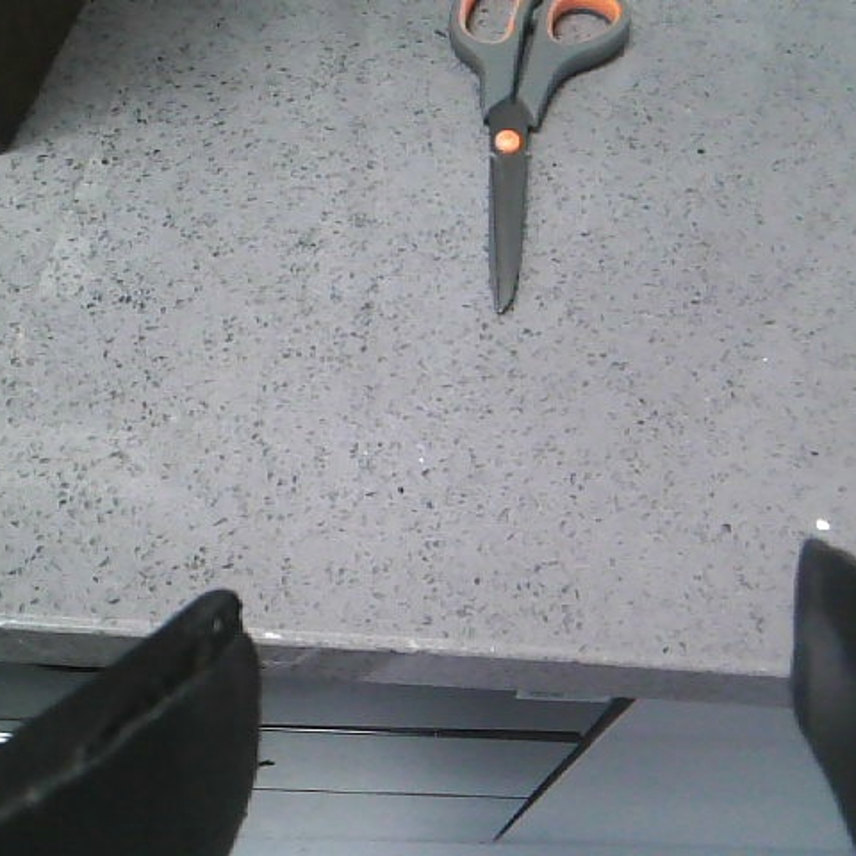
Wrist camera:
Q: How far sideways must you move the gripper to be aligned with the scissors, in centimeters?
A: 0.2 left
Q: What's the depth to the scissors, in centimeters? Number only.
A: 37.7
